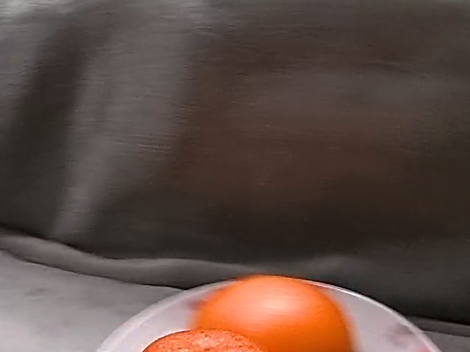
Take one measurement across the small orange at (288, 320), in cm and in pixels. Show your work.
Actual size ≈ 6.5 cm
Endpoints: (220, 290), (352, 349)
Apparent size = sqrt((352 - 220)^2 + (349 - 290)^2) = 145 px
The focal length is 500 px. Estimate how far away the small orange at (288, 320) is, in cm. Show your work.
Distance = focal length * actual size / apparent size = 500 * 6.5 / 145 = 22.4 cm
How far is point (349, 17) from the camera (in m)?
0.203
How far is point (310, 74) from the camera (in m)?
0.222
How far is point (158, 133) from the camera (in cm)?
26.4
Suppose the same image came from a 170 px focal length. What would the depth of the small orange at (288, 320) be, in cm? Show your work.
Distance = focal length * actual size / apparent size = 170 * 6.5 / 145 = 7.6 cm
